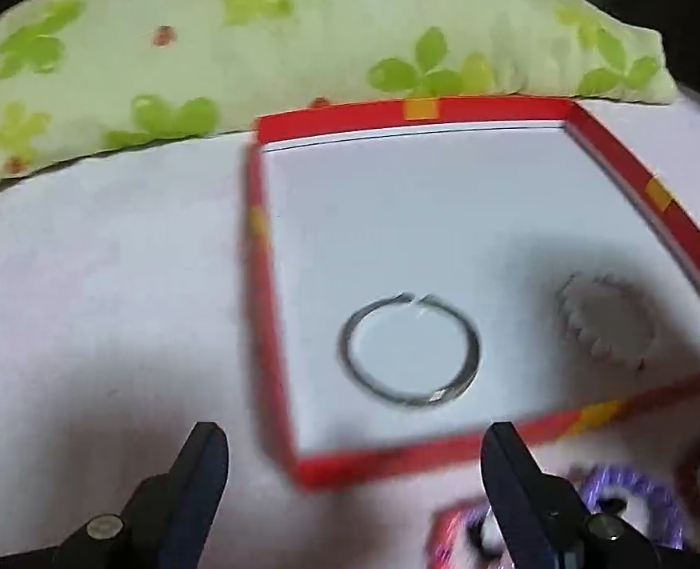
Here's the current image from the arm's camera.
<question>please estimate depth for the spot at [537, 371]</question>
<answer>About 217 millimetres.</answer>
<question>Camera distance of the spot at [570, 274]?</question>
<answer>I'd say 261 millimetres.</answer>
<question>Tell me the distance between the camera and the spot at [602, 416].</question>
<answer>Roughly 182 millimetres from the viewpoint.</answer>
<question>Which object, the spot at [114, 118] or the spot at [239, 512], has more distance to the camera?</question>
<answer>It's the spot at [114, 118].</answer>
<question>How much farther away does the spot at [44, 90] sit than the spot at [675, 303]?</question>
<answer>Just about 87 millimetres.</answer>
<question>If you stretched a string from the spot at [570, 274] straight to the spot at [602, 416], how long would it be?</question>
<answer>The distance is about 102 millimetres.</answer>
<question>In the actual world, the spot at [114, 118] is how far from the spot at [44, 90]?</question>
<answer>Approximately 74 millimetres.</answer>
